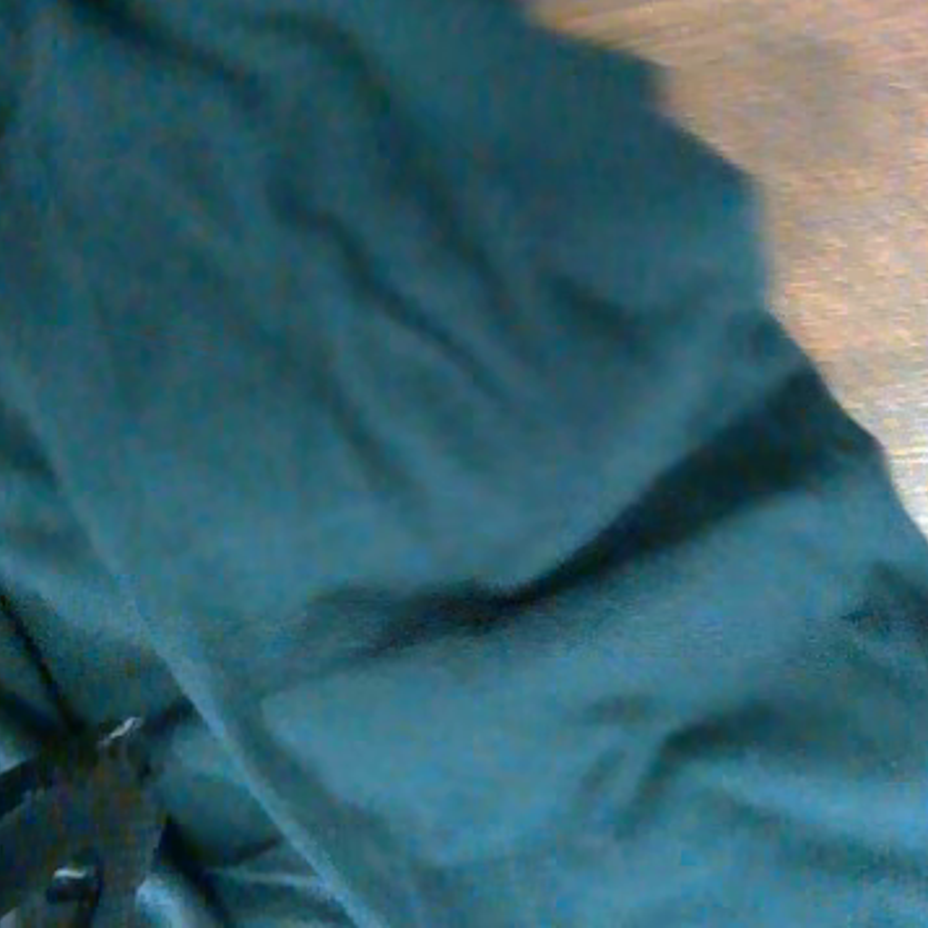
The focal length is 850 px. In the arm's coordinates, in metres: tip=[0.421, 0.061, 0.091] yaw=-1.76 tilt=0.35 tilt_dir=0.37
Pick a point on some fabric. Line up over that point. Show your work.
Fabric: pixel (292, 435)
Going straight down, the gripper lands at: (634, 554)
Error right in the image ≈ -0.083 m
Error up in the image ≈ 0.025 m
Image right, in the arm's axes = (cos(yaw), sin(yaw)) = (cos(-1.76), sin(-1.76)) = (-0.188, -0.982)
Image up, in the arm's axes = (-sin(yaw), cos(yaw)) = (0.982, -0.188)
Move = error right × image right + error up × image up = -0.083 × (-0.188, -0.982) + 0.025 × (0.982, -0.188) = (0.040, 0.077) m
Target = tip + move = (0.421, 0.061) + (0.040, 0.077) = (0.461, 0.138) m
Length of the move = √(0.040² + 0.077²) = 0.087 m
Lined up before the move (within 0.02 m)? 0.087 ≥ 0.02, so no
